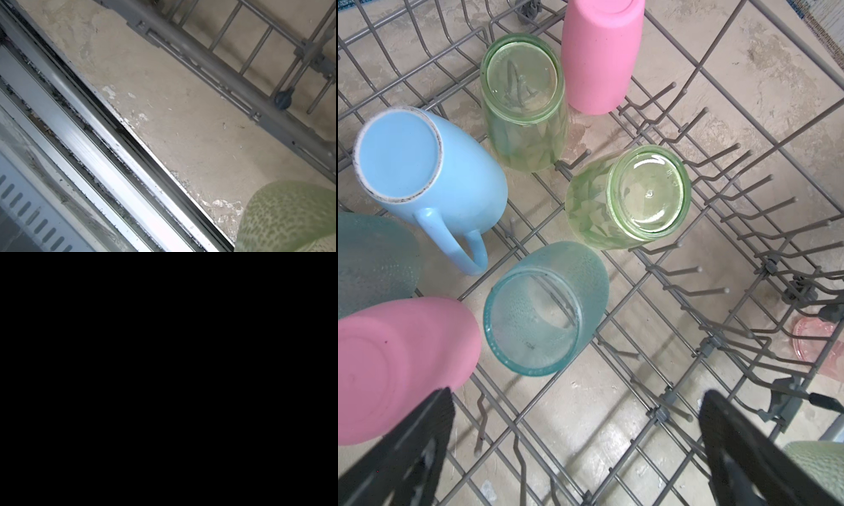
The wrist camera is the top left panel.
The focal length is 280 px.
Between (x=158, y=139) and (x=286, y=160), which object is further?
(x=158, y=139)

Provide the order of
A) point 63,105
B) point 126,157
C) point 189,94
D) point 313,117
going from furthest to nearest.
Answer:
1. point 63,105
2. point 126,157
3. point 189,94
4. point 313,117

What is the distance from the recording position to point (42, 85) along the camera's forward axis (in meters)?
0.310

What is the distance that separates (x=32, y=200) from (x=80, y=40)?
14.9 centimetres

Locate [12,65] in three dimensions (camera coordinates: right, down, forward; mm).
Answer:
(-137, -49, 311)

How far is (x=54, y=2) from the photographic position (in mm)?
298

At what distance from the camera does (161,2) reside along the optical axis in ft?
0.850

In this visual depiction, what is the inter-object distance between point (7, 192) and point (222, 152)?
211 mm

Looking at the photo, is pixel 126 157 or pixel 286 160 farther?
pixel 126 157

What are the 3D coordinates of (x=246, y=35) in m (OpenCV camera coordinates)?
(0.069, -0.072, 0.240)

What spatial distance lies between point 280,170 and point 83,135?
0.612 feet

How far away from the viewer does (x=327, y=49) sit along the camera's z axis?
0.219 metres

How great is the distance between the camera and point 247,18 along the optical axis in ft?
0.788

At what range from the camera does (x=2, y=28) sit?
0.312m

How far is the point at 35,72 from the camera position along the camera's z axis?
12.35 inches

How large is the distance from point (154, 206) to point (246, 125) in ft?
0.373

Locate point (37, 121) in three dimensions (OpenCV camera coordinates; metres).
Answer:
(-0.119, -0.001, 0.311)

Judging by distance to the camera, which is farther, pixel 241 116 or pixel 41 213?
pixel 41 213

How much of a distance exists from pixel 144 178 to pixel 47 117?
0.348ft

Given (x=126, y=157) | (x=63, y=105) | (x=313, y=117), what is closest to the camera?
(x=313, y=117)

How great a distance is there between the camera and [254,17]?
0.238 metres

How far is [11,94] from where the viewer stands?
320mm

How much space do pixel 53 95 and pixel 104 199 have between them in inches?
4.14
